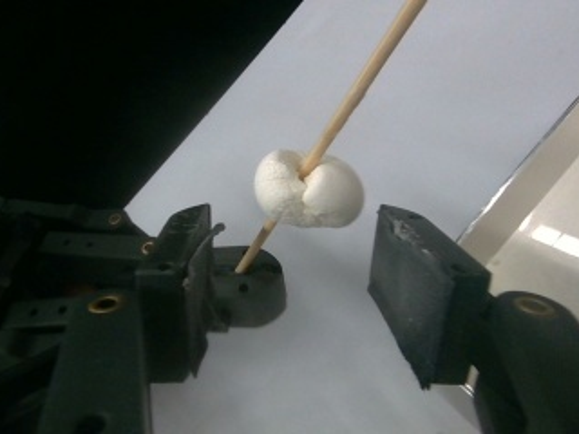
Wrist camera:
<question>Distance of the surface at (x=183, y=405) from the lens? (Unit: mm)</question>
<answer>228 mm</answer>
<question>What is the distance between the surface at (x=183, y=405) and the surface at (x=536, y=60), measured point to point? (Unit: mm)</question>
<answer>273 mm</answer>
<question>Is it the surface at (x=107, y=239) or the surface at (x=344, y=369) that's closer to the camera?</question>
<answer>the surface at (x=107, y=239)</answer>
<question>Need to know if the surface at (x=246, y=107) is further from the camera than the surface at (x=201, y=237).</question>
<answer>yes</answer>
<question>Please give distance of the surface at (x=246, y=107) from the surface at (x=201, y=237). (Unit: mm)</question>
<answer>296 mm</answer>
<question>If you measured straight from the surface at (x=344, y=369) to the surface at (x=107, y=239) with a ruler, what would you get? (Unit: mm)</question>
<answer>122 mm</answer>
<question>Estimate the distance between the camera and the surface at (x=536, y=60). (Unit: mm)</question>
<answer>217 mm</answer>
